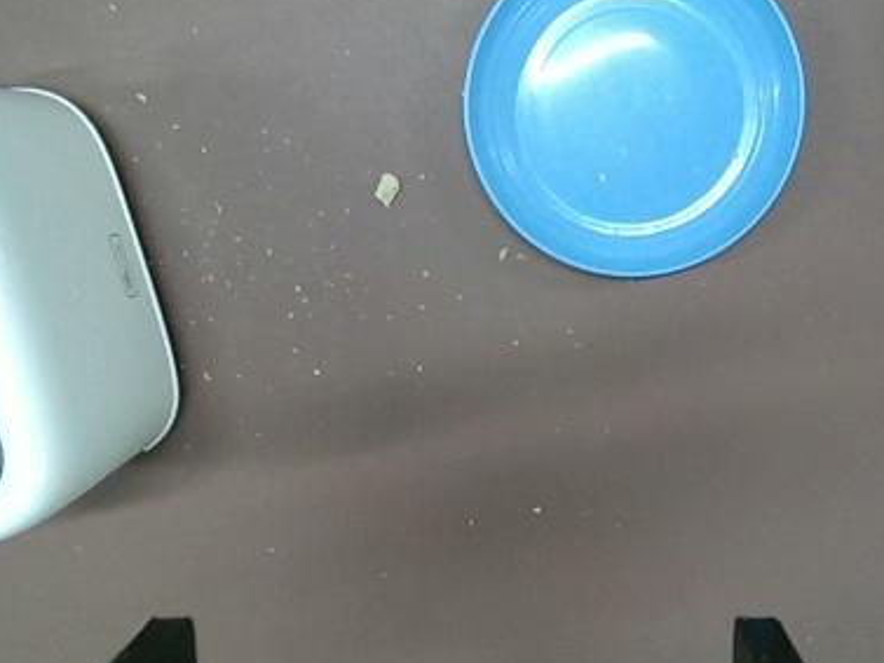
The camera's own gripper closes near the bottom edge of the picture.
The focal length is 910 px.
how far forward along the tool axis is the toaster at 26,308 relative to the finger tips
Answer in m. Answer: 0.257
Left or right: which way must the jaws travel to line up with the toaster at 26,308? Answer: left
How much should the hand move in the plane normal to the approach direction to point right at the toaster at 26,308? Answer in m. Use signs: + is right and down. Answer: (-0.221, -0.033)
